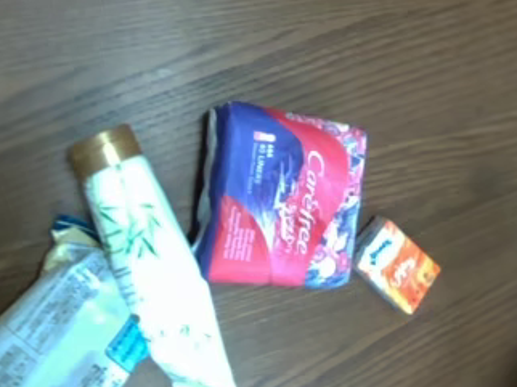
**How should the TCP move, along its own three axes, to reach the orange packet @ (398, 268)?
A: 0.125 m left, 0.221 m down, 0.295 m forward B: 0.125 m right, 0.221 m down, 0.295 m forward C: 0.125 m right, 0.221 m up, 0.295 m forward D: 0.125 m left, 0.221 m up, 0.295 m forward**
B

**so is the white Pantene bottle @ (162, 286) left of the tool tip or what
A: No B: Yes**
B

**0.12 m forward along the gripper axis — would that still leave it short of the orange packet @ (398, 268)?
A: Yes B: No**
A

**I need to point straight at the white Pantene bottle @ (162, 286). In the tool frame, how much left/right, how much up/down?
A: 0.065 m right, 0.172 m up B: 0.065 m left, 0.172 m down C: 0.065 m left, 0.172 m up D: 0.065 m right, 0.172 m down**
B

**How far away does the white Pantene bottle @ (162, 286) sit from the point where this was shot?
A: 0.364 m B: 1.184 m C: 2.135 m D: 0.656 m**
A

